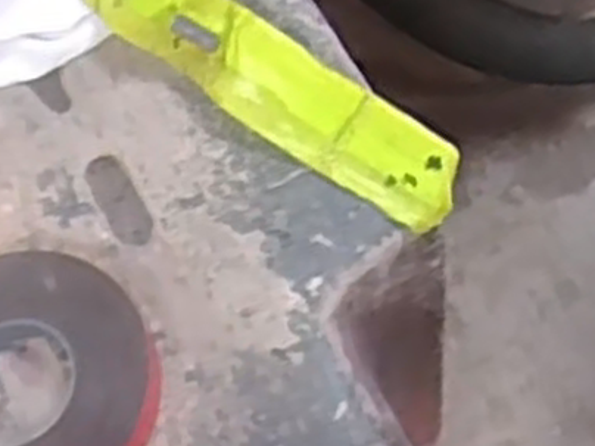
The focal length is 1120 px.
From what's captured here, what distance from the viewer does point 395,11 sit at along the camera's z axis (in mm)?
644

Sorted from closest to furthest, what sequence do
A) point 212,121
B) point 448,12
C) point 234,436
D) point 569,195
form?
point 234,436 → point 212,121 → point 448,12 → point 569,195

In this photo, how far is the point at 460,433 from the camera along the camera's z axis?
2.342 ft

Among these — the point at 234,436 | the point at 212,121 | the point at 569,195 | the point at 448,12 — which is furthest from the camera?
the point at 569,195

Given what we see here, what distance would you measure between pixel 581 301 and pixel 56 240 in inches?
18.67

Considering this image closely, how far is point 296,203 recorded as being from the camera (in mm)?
342

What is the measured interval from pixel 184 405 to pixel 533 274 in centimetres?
47.1

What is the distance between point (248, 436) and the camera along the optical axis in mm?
320

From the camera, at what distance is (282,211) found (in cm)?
34.2

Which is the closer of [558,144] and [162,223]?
[162,223]

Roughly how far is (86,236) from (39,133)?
0.141 ft

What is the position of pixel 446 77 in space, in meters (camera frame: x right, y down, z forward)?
(0.105, -0.103, 0.796)

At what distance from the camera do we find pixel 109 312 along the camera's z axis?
1.072 feet

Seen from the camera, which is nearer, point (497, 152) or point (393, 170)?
point (393, 170)

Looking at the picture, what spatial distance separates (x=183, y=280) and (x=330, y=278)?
4.5 cm

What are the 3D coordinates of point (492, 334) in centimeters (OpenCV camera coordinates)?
(12.8, 7.3, 74.2)

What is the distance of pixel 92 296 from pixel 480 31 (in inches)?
15.64

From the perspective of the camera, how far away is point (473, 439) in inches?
28.11

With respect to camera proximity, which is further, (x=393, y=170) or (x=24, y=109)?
(x=24, y=109)

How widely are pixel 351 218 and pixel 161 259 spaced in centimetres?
6.0

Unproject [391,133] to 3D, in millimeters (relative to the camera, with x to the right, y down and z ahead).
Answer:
(28, -27, 342)

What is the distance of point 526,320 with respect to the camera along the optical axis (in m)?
0.745

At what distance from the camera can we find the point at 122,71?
37.3 cm
